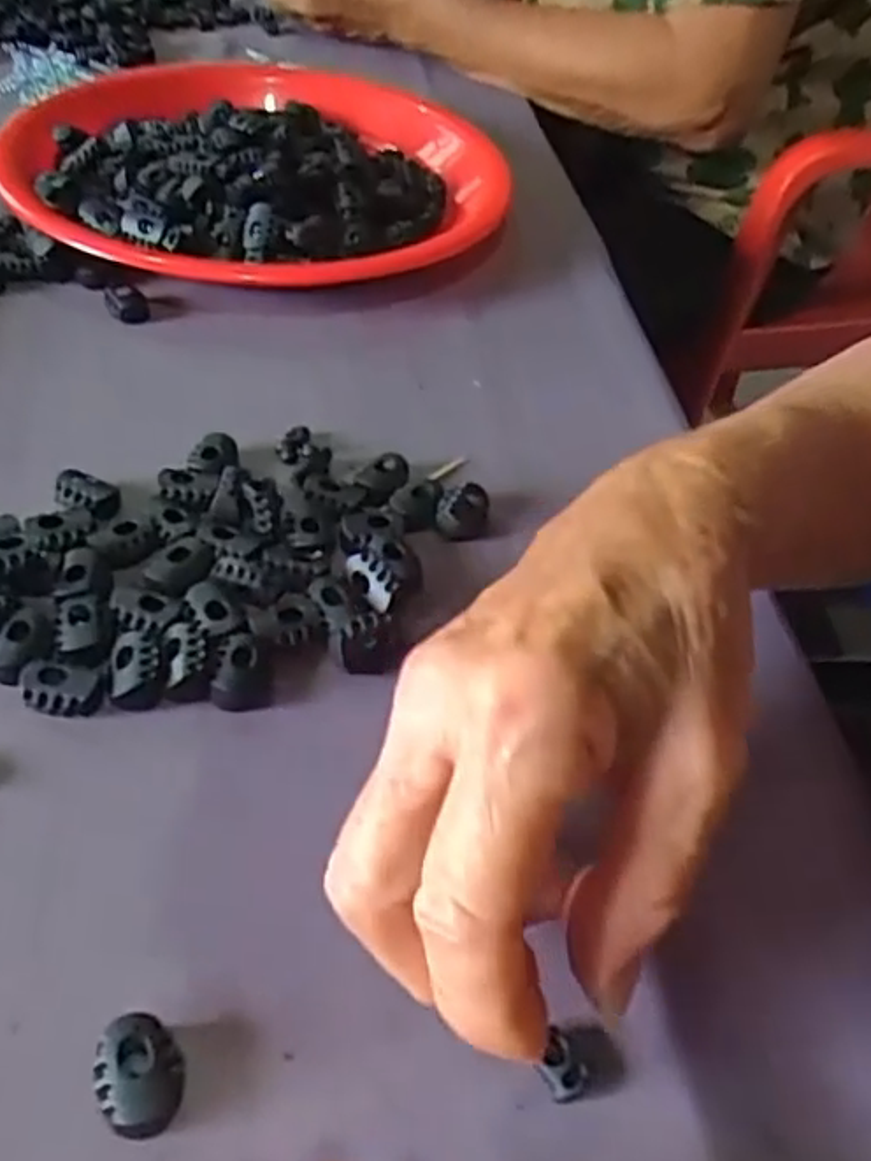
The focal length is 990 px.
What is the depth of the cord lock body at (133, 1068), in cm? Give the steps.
Opposite edges: (139, 1012), (139, 1140)
True size: about 2.7 cm
Size in pixels = 1140 - 1012 = 128 px
Depth = focal length * true size / size in pixels = 990 * 2.7 / 128 = 20.9 cm
